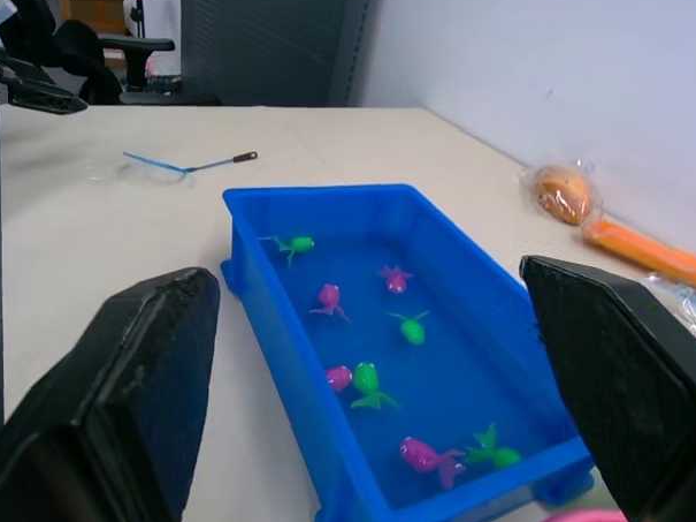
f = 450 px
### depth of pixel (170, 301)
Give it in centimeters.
7.5

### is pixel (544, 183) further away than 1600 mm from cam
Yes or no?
No

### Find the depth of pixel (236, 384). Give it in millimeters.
298

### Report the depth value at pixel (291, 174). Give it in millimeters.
569

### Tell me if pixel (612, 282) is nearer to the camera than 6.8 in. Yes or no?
Yes

